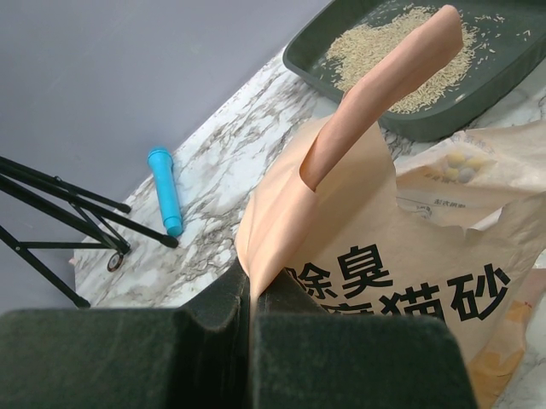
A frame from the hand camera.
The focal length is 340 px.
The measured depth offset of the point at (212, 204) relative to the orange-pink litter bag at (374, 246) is 40.9 cm.
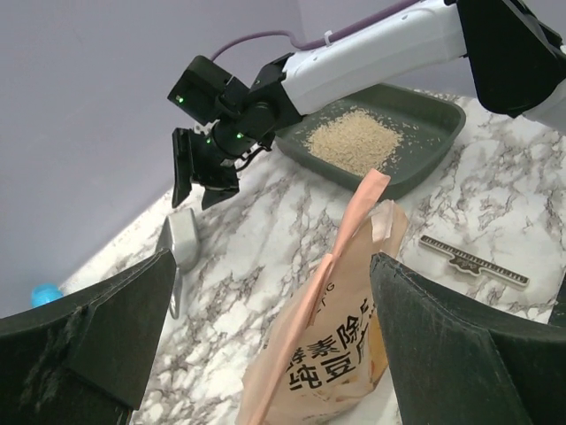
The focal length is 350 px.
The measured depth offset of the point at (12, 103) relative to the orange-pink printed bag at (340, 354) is 24.5 cm.
